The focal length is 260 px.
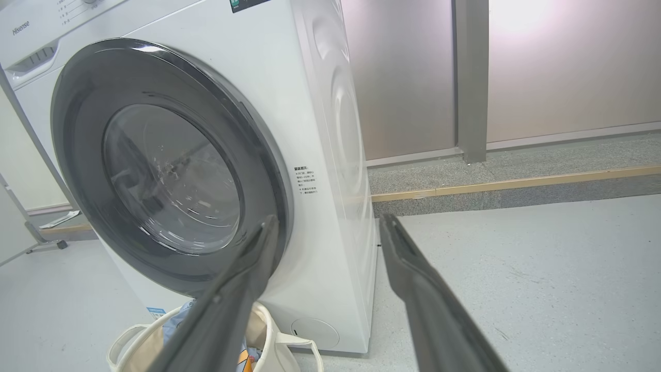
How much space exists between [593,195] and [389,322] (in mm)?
964

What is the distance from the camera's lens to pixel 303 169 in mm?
399

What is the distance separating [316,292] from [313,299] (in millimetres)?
24

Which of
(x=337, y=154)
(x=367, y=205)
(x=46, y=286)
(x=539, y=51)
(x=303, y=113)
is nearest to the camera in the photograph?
(x=303, y=113)

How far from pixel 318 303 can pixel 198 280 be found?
9.83 inches

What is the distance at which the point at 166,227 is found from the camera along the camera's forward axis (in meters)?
0.558

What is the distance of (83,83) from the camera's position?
1.308 ft

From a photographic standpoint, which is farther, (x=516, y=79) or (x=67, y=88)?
(x=516, y=79)

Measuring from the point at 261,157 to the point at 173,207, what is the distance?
0.318 m

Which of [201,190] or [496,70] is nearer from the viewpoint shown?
[201,190]

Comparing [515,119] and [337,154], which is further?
[515,119]

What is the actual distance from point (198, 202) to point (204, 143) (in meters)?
0.156

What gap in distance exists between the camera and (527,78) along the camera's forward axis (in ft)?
3.510

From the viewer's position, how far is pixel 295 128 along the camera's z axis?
1.232 feet

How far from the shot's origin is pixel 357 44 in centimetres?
113.9

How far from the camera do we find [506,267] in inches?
29.52

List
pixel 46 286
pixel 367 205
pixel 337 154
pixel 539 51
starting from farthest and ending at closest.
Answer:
pixel 46 286 → pixel 539 51 → pixel 367 205 → pixel 337 154

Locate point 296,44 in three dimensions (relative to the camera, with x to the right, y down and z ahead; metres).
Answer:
(-0.041, -0.186, 0.330)

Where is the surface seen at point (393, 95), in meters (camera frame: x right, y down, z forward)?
(0.316, -0.430, 1.208)

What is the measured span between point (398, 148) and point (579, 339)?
0.966 m

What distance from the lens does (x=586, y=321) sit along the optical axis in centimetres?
55.2

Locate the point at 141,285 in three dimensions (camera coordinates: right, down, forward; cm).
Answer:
(-48.3, 26.0, 64.7)

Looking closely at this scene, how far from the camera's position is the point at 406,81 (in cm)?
117.3
